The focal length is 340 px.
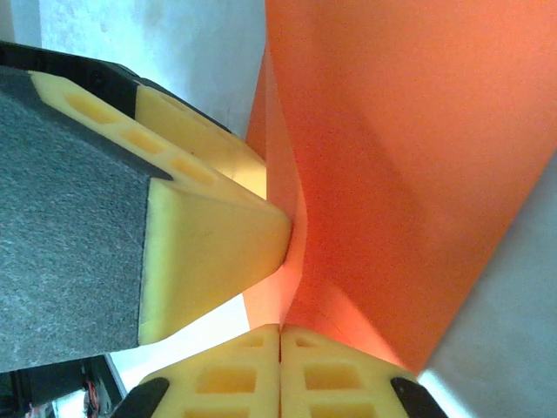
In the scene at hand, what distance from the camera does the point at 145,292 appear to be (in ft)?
0.211

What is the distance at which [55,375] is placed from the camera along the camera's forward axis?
37.1cm

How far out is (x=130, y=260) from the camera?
2.43 inches

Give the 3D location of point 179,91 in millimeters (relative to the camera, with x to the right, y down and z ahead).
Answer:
(-51, -63, 177)

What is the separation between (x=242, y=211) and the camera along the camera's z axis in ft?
0.238

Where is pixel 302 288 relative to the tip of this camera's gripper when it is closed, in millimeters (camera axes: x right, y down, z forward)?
(8, -8, 30)

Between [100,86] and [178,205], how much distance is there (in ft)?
0.269

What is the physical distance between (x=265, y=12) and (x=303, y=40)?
24 mm

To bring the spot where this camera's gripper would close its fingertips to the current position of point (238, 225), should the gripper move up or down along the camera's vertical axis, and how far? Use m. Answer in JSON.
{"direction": "up", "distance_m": 0.032}

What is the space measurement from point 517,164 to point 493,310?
3.3 centimetres

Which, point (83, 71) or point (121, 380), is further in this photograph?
point (121, 380)

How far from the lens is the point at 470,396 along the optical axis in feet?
0.272

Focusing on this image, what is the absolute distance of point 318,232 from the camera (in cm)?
11.5

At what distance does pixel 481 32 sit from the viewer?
73 mm

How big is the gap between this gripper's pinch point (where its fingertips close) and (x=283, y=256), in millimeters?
24

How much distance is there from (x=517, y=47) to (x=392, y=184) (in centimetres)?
3.9

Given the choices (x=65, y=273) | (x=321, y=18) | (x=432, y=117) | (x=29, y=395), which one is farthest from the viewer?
(x=29, y=395)

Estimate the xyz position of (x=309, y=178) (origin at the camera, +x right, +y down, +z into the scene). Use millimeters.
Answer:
(10, -11, 115)

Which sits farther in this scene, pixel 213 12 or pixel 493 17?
pixel 213 12

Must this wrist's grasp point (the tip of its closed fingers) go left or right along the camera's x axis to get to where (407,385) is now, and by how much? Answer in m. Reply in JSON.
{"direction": "right", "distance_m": 0.023}

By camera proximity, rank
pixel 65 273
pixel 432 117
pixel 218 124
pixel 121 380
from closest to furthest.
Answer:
1. pixel 65 273
2. pixel 432 117
3. pixel 218 124
4. pixel 121 380

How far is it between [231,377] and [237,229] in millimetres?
31

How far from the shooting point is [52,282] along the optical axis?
0.062 meters

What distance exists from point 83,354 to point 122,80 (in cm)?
8.8

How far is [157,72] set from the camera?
195 mm

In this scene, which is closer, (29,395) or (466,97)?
(466,97)

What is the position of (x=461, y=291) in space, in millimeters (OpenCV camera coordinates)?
(44, 19, 81)
